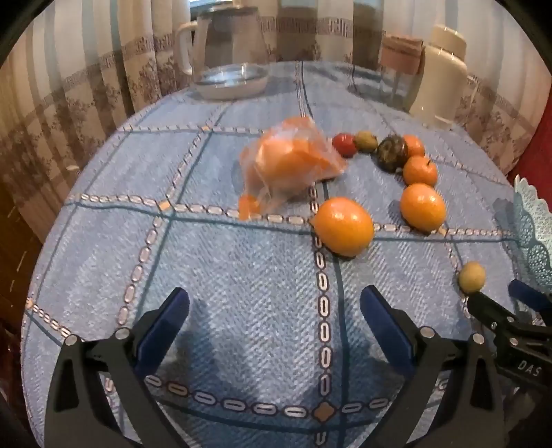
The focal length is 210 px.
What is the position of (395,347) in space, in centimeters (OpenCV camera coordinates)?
(4.9, 4.8, 6.5)

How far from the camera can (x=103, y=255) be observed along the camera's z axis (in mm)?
127

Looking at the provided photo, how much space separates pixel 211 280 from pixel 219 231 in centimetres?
3.9

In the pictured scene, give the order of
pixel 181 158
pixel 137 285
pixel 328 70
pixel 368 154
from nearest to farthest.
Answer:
pixel 137 285 → pixel 181 158 → pixel 368 154 → pixel 328 70

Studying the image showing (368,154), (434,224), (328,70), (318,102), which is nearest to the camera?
(434,224)

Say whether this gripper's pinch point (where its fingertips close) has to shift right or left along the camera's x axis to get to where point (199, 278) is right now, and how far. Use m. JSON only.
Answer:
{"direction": "left", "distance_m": 0.048}

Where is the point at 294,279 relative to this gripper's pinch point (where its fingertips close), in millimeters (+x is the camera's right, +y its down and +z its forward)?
(14, -2, 0)

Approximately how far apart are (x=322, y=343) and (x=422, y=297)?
0.083 m

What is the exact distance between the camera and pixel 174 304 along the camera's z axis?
0.292 ft

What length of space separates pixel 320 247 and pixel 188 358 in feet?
0.367

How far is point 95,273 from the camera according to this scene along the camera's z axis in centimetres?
11.7

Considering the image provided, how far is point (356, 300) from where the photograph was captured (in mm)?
122

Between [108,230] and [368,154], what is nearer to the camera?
[108,230]

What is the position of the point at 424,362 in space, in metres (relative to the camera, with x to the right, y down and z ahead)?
(0.050, 0.044, 0.046)

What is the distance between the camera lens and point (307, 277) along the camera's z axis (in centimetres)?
13.2

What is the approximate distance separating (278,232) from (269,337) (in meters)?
0.074

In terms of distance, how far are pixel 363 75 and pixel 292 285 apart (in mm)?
531

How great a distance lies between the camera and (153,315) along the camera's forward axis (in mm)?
75

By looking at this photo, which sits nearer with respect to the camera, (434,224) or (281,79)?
(434,224)

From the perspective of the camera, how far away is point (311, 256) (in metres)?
0.141

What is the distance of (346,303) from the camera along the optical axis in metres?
0.121

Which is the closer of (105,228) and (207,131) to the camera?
(105,228)

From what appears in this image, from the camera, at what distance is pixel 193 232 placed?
150 mm

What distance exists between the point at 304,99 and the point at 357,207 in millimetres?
287

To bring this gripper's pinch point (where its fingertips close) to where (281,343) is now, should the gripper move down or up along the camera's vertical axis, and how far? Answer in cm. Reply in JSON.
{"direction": "down", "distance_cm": 2.9}

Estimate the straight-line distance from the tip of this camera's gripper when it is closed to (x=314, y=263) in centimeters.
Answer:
3.1

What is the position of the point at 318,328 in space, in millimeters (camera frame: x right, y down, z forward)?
(26, 58, 111)
